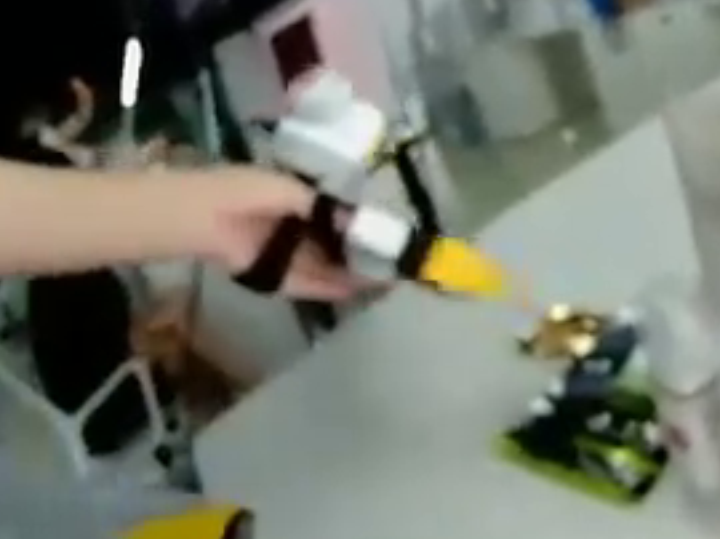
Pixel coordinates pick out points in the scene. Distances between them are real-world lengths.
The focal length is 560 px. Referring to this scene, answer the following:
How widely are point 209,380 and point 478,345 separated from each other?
138.0cm

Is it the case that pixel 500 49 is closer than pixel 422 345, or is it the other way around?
pixel 422 345

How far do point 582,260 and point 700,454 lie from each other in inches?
12.63

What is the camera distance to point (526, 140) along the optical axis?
3.668 metres

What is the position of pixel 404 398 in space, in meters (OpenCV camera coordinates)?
(0.033, 0.103, 0.448)

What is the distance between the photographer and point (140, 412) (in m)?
1.499

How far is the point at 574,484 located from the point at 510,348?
164 mm

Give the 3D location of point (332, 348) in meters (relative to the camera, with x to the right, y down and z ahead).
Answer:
(-0.031, 0.081, 0.594)

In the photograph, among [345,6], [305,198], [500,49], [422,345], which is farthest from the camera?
[500,49]

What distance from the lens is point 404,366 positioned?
49.1cm

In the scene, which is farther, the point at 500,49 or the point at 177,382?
the point at 500,49

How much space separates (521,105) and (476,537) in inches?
143.34

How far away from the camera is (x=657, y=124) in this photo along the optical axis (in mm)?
760

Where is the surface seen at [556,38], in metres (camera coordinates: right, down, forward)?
(1.138, -1.448, 3.157)

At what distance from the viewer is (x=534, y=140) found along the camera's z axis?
3600 mm

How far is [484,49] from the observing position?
354.9 centimetres

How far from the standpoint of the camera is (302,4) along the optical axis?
2.567 ft

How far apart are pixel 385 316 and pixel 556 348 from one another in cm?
23.2

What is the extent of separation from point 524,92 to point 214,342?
2719 mm

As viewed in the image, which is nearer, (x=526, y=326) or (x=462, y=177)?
(x=526, y=326)

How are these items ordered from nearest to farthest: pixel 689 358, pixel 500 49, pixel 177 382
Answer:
pixel 689 358 < pixel 177 382 < pixel 500 49

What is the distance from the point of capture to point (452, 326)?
513 millimetres

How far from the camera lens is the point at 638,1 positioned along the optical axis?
95.36 inches
